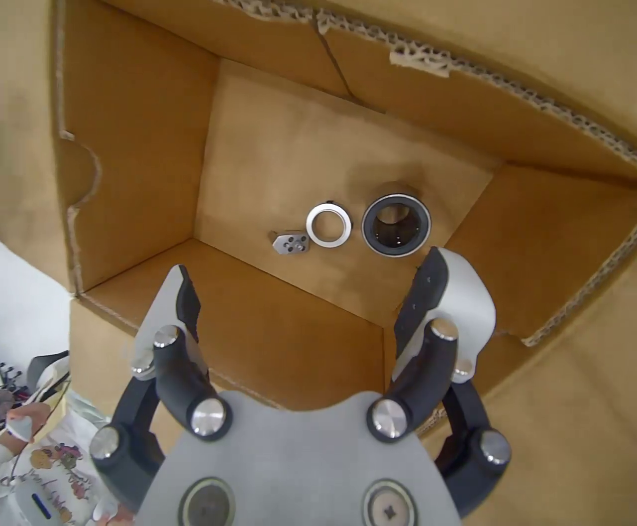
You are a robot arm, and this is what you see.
Q: Guess how far the spot at (383, 305) is from the lens. (Unit: inches) Leave out the unit.
A: 11
Q: Along the viewing direction, how far away is the spot at (325, 300) (inches)? Leave out the unit.
A: 12
Q: Give me the depth of the spot at (231, 331). (Unit: inches) Leave out the unit.
A: 9
Q: At what distance from the camera does the spot at (494, 232) appear (inches)? Leave out the unit.
A: 7
Q: How much is the distance from the spot at (383, 305) to the spot at (231, 331) (inches)? Leave out the unit.
A: 7
Q: What is the distance between the spot at (325, 300) and the spot at (544, 290), measured point to point (inches)? Leave out the unit.
A: 9
Q: Give me the range from the camera to the spot at (544, 290). (Unit: inches) Leave out the unit.
A: 4
Q: I want to know how far the spot at (89, 362) is from the spot at (494, 232). (Unit: inches) Leave out the unit.
A: 15
